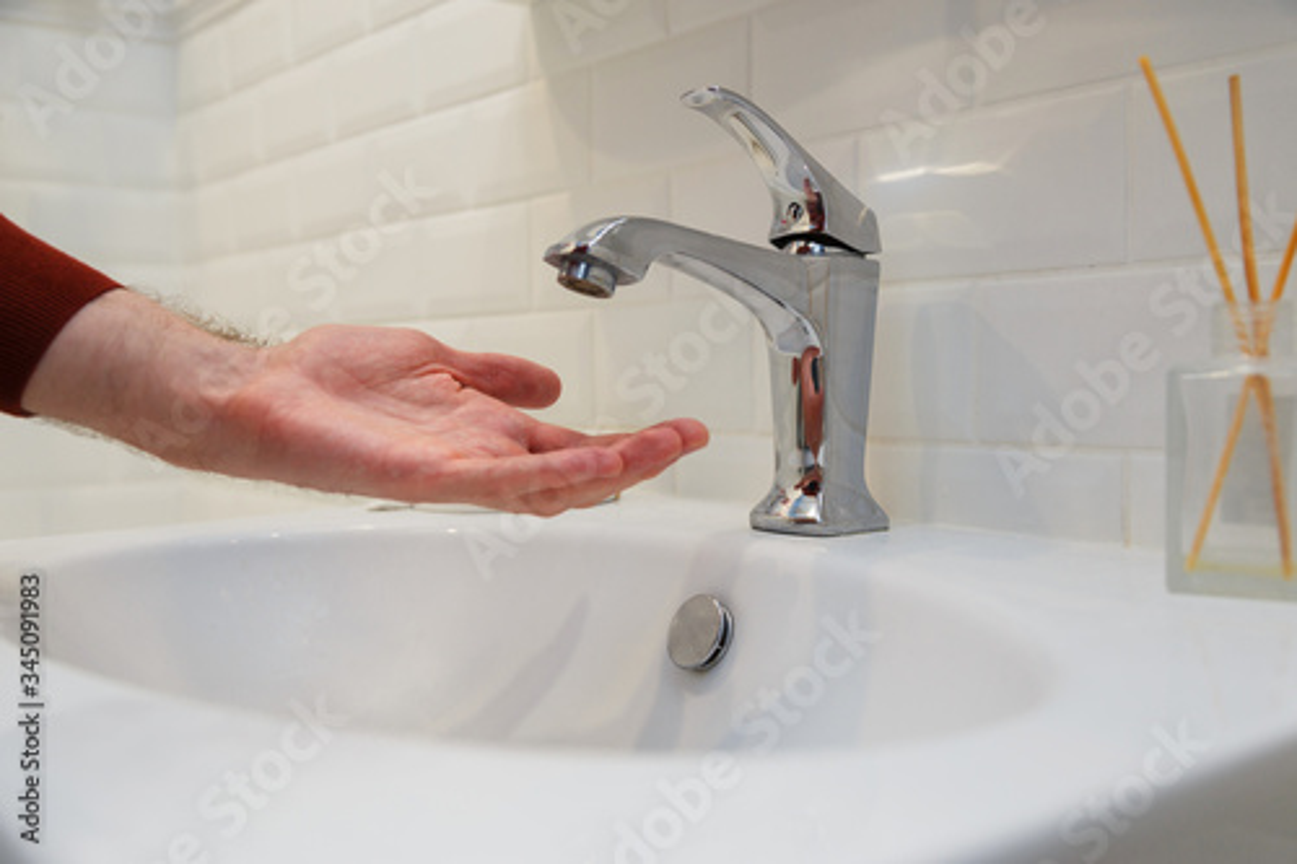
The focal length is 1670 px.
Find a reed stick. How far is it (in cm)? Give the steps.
Location: (1197, 203)
Edge pixels: (1145, 58), (1249, 351)
Span in pixels = √((1249 − 1145)² + (351 − 58)²) = 311 px
True span ≈ 9.8 cm
Depth = focal length × true span / span in pixels = 1670 × 9.8 / 311 = 52.6 cm
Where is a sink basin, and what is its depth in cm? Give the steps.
Location: (546, 631)
Edge pixels: (47, 600), (1044, 662)
Span in pixels = √((1044 − 47)² + (662 − 600)²) = 999 px
True span ≈ 38.6 cm
Depth = focal length × true span / span in pixels = 1670 × 38.6 / 999 = 64.5 cm
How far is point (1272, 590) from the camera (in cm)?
50.4
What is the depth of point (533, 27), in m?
0.85
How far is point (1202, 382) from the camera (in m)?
0.52
